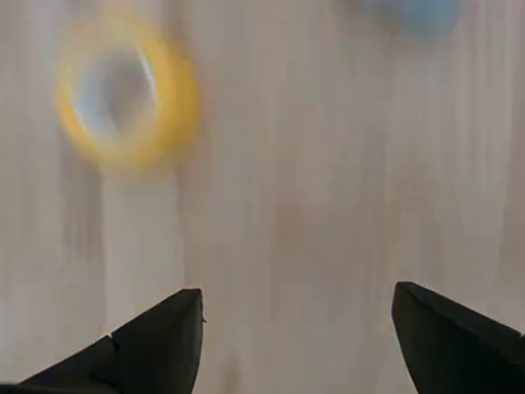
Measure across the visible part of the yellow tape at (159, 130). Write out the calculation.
True size ≈ 6.5 cm
Edge pixels: (56, 93), (196, 93)
Size in the image = 196 - 56 = 140 px
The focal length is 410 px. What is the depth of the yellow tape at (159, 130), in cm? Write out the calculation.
Distance from the camera = focal length · true size / size in the image = 410 · 6.5 / 140 = 19.0 cm
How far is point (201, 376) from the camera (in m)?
0.207
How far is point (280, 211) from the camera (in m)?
0.188
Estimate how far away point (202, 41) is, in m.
0.192
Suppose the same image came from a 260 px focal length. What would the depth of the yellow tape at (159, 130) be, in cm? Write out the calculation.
Distance from the camera = focal length · true size / size in the image = 260 · 6.5 / 140 = 12.1 cm
